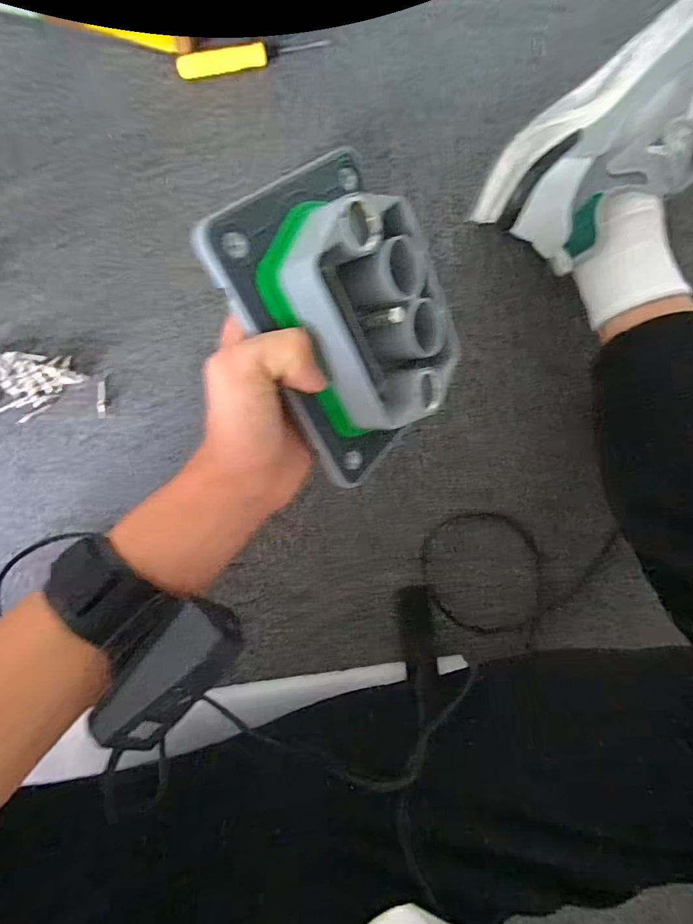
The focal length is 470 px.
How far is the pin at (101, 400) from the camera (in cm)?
40.5
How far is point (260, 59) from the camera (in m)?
0.39
